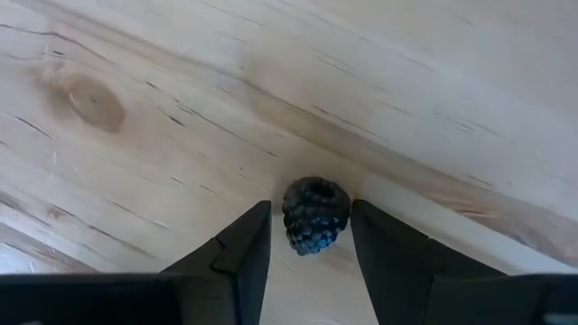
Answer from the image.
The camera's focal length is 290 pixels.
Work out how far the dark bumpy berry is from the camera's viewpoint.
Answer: 9.5 cm
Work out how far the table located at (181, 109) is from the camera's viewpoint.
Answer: 10.2 cm
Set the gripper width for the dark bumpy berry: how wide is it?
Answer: 2.3 cm
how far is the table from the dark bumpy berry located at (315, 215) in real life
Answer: 5.9 cm
